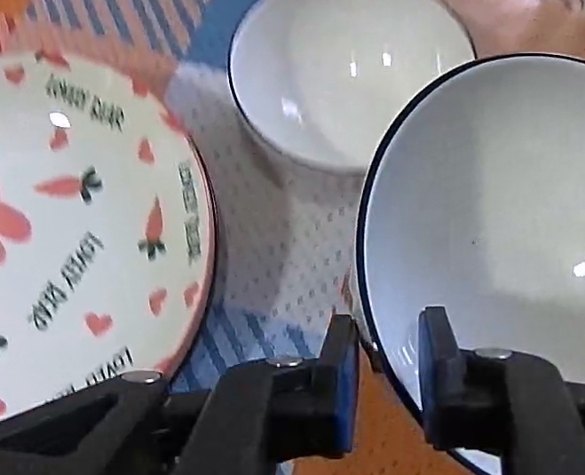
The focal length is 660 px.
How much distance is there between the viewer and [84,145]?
0.323 meters

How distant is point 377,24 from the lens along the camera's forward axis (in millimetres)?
328

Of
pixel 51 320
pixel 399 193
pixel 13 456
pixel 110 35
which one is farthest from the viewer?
pixel 110 35

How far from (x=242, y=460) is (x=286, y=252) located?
10.00 inches

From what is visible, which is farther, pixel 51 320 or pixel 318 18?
pixel 318 18

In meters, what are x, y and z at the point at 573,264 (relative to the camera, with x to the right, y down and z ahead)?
(0.077, 0.008, 0.172)

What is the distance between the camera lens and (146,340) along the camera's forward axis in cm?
28.3

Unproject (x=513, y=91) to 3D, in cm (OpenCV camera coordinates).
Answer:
(5.8, -3.8, 16.4)

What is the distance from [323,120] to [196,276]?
10.9 centimetres

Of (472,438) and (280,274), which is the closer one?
(472,438)

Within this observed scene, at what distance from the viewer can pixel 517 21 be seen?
0.383 meters

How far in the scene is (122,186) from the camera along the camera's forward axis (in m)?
0.316

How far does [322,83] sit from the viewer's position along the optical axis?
0.332 meters

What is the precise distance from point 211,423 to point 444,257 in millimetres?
92

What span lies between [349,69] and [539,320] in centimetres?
20.0

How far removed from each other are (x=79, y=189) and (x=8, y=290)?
6.1 cm

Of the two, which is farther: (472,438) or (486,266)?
(486,266)

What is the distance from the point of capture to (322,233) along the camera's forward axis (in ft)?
1.098

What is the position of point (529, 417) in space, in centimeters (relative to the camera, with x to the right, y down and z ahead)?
(3.1, 2.5, 8.2)

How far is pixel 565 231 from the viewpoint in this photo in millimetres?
171

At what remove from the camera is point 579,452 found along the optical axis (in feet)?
0.237

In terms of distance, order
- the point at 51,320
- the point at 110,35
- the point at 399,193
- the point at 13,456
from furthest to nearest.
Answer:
1. the point at 110,35
2. the point at 51,320
3. the point at 399,193
4. the point at 13,456

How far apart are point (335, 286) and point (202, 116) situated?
0.119 m
